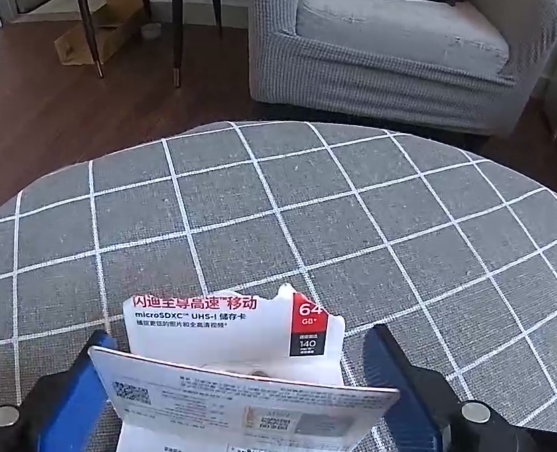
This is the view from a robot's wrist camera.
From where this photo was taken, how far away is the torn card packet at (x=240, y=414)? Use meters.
About 0.102 m.
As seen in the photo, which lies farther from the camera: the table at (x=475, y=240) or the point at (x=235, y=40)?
The point at (x=235, y=40).
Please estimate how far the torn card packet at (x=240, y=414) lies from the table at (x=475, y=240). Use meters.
About 0.139 m.
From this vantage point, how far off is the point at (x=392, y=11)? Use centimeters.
About 76.9 cm.
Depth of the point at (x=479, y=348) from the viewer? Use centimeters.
About 14.8 cm.
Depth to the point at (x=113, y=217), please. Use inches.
About 6.9 in.
